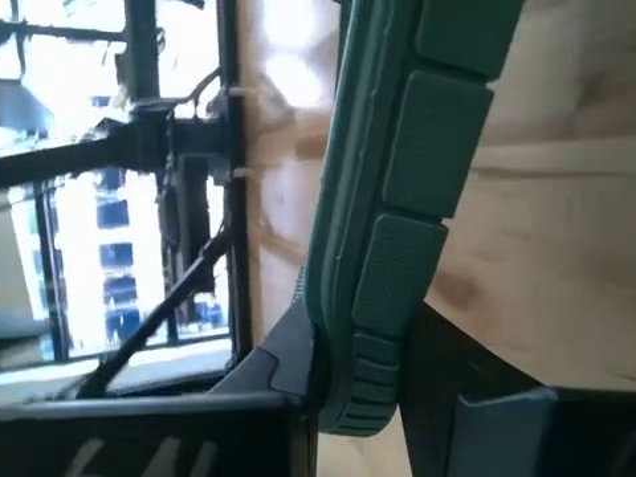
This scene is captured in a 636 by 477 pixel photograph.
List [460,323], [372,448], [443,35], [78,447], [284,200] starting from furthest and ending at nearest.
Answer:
[284,200]
[372,448]
[460,323]
[443,35]
[78,447]

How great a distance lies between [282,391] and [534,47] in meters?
0.153

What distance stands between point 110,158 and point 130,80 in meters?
0.420

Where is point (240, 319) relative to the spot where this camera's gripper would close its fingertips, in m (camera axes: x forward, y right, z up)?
(0.557, -0.131, -0.108)

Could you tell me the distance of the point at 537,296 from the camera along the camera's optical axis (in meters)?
0.161

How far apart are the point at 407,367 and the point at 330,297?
0.073ft

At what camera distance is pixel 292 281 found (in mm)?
453

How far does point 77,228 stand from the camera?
2.767m

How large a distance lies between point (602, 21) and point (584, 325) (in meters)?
0.096

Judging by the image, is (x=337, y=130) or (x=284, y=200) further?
(x=284, y=200)

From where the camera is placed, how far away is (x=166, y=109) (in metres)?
0.567

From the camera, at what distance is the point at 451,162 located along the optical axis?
0.077 meters

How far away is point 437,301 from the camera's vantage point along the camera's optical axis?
0.219 meters

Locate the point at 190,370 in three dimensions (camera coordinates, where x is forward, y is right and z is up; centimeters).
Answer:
(66.4, -19.9, -20.6)

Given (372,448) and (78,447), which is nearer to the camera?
(78,447)

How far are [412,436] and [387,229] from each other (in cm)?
4.4

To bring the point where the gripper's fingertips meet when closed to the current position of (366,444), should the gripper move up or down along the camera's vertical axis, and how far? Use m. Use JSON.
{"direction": "down", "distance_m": 0.135}

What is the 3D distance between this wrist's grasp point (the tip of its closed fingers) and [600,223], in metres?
0.088

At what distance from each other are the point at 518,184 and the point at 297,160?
10.15 inches

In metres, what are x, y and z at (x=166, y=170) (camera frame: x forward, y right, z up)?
(0.575, -0.204, 0.092)

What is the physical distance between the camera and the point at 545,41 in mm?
149

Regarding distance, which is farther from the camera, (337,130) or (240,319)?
(240,319)

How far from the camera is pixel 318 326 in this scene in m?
0.090

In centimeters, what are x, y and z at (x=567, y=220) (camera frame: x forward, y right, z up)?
(14.7, 8.6, 0.6)

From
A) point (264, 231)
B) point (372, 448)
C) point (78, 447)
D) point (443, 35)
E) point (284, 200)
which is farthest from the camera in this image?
point (264, 231)

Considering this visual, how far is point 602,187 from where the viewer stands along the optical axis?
0.134 meters

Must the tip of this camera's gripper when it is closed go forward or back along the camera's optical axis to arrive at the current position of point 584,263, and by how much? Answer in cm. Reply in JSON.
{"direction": "forward", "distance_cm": 3.3}
